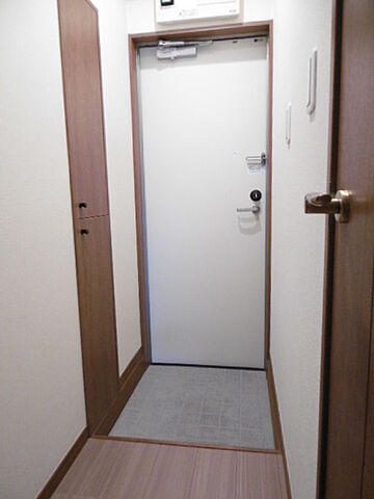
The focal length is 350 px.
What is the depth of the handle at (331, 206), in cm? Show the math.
Endpoints: (304, 206), (351, 206)
True size ≈ 7.0 cm
Apparent size = 351 - 304 = 47 px
Depth = focal length * true size / apparent size = 350 * 7.0 / 47 = 52.1 cm
